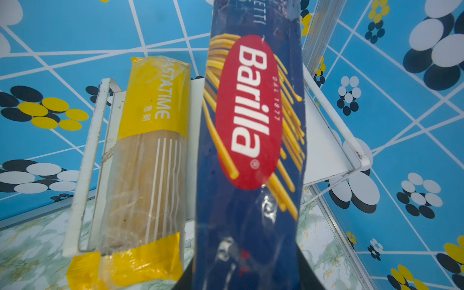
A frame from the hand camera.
Is the gripper's aim off the yellow Pastatime spaghetti pack at x=139, y=254 by no more than 3 centimeters? True or false?
false
How much reach is still needed along the approach axis to get level with the yellow Pastatime spaghetti pack at x=139, y=254?
Something like 0.9 centimeters.
Distance of the Barilla spaghetti pack at x=249, y=259 from the lens?
Approximately 5.2 centimeters.
What lateral correction lines the TCP up with the Barilla spaghetti pack at x=249, y=259?
My estimate is 0.2 centimeters to the right.
